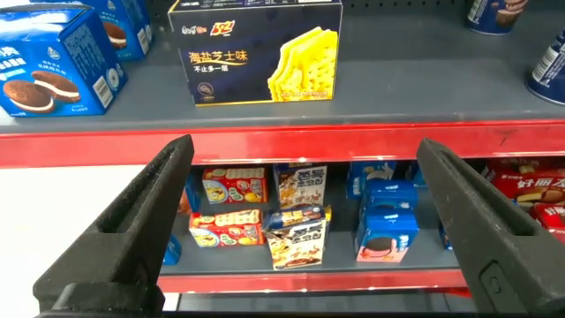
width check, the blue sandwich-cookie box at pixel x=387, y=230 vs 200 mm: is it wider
no
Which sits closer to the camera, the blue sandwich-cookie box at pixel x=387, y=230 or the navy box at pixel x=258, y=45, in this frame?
the navy box
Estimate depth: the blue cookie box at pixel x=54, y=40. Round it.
26 cm
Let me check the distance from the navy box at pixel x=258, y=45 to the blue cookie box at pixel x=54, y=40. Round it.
18 cm
